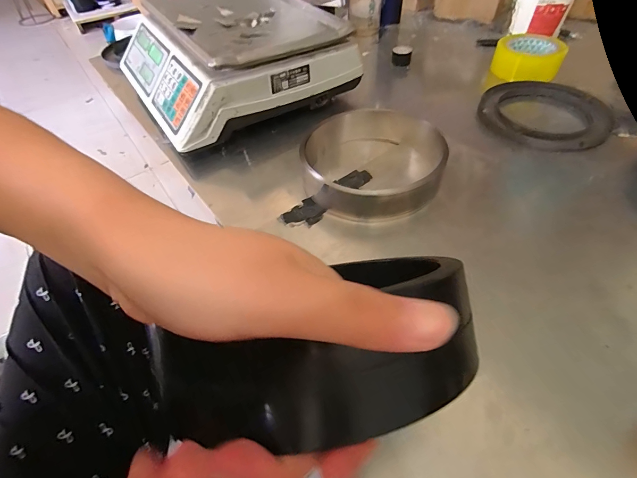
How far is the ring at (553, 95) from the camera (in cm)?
50.5
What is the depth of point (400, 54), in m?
0.629
